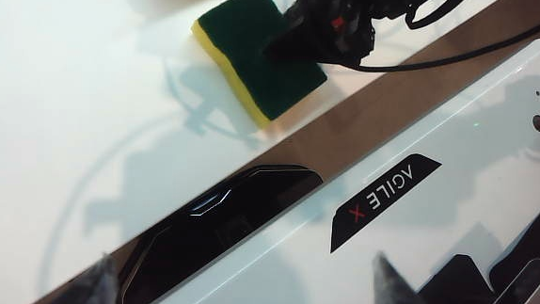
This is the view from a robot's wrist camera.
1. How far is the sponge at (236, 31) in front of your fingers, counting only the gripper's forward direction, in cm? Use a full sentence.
Ignoring sideways offset, the sponge at (236, 31) is ahead of the fingertips along the tool axis by 26.8 cm.
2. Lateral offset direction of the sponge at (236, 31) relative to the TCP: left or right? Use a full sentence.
The side of the gripper that the sponge at (236, 31) is on is the left.
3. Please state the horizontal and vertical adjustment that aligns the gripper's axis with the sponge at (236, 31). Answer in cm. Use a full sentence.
To line the gripper up with the sponge at (236, 31) in its own frame, it should move 3.3 cm to the left and 3.9 cm down.
